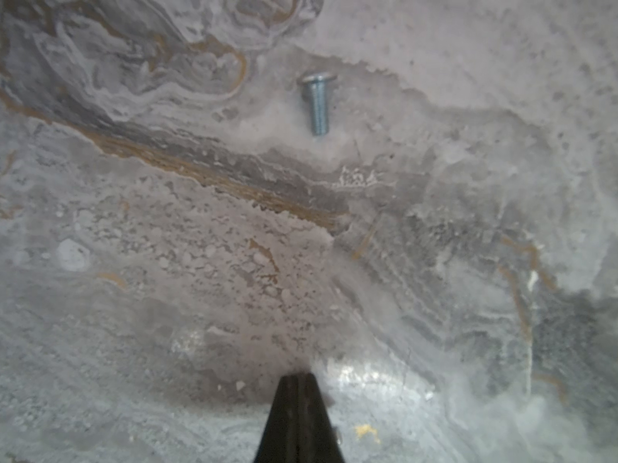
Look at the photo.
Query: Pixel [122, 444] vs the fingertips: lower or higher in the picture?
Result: Pixel [122, 444] is lower in the picture.
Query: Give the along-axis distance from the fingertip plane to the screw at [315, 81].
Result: 2.2 centimeters or so.
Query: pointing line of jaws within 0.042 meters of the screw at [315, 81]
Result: nope
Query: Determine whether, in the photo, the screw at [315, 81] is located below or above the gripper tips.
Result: In the photo, the screw at [315, 81] is above the gripper tips.
